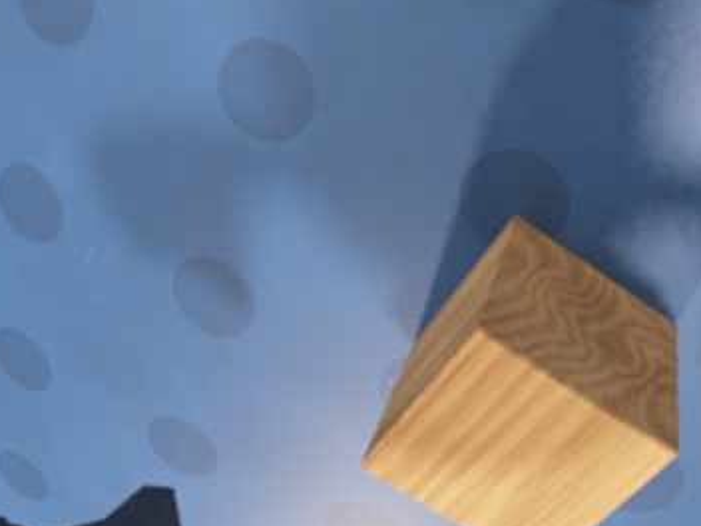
Say how far the point at (321, 367) is from the block at (532, 401). Measure in cm. Answer: The straight-line distance between the point at (321, 367) and the block at (532, 401) is 6.7 cm.
Quick one: depth of the point at (321, 367) (cm)? Answer: The image puts the point at (321, 367) at a depth of 18.0 cm.
Estimate depth: the block at (532, 401). Measure in cm. Answer: Relative to the camera, the block at (532, 401) sits at a depth of 12.1 cm.
